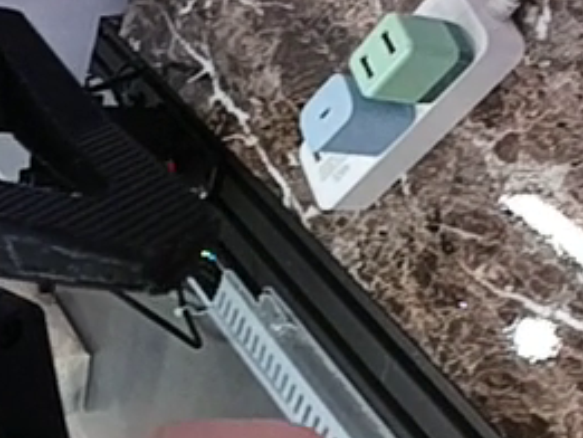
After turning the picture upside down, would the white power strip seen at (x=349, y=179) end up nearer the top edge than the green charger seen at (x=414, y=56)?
yes
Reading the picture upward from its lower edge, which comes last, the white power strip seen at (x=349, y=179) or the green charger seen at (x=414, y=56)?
the green charger
